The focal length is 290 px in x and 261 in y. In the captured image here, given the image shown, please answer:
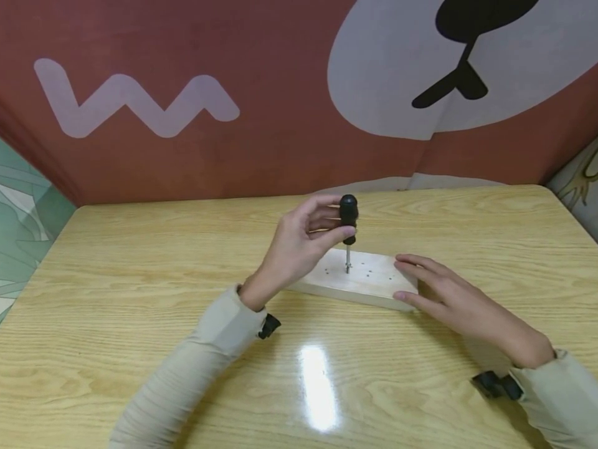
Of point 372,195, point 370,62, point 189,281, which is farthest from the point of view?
point 372,195

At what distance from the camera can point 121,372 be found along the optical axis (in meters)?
0.400

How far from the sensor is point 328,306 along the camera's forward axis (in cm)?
47.1

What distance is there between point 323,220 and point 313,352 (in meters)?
0.213

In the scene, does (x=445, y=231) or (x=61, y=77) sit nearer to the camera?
(x=61, y=77)

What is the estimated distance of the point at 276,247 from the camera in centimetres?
32.9

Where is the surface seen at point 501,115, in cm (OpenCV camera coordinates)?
(28.9, -17.4, 47.3)

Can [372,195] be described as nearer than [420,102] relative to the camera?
No

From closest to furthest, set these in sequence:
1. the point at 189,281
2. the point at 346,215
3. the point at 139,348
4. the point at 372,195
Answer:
the point at 346,215 < the point at 139,348 < the point at 189,281 < the point at 372,195

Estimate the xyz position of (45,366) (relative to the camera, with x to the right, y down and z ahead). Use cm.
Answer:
(-39.5, 24.8, 40.9)

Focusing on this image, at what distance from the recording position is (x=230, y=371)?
409mm

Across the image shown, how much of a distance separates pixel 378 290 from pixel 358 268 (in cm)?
4.6

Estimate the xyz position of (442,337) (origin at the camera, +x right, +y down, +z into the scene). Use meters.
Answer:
(0.196, 0.173, 0.439)

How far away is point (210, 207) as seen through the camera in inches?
24.78

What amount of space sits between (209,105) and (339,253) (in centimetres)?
31.8

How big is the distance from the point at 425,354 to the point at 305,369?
0.531 ft

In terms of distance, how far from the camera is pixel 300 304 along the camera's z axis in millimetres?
468

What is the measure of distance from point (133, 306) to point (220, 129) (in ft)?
1.186

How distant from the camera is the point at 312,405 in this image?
38.0 cm

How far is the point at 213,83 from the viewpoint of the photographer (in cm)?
38.5

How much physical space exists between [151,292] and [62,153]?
0.336 m

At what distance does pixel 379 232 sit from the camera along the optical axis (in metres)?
0.568

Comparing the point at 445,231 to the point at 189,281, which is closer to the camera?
the point at 189,281
